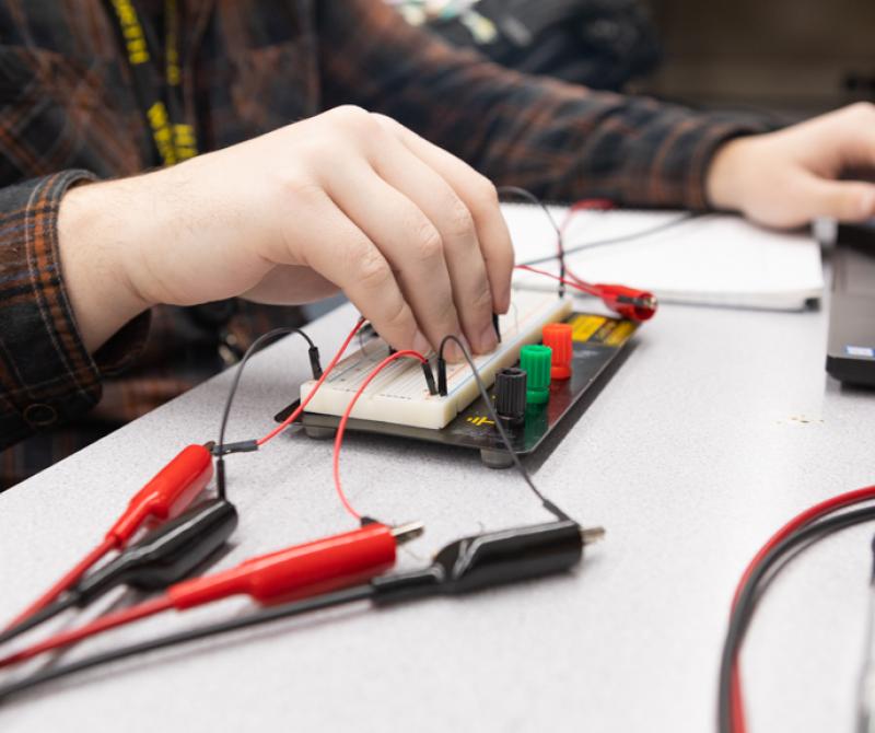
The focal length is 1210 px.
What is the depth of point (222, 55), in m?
0.771
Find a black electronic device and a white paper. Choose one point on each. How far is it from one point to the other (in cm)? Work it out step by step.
Black electronic device: pixel (538, 418), depth ≈ 47.3 cm
White paper: pixel (675, 257), depth ≈ 70.1 cm
Difference across the image ≈ 12.9 cm
Depth difference = 70.1 - 47.3 = 22.8 cm
Distance = sqrt(difference across the image^2 + depth difference^2) = sqrt(12.9^2 + 22.8^2) = 26.2 cm
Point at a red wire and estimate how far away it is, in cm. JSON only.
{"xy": [349, 410], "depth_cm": 46.9}
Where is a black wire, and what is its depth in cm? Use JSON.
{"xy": [501, 427], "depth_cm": 45.2}
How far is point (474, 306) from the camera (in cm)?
50.2
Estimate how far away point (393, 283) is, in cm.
47.9
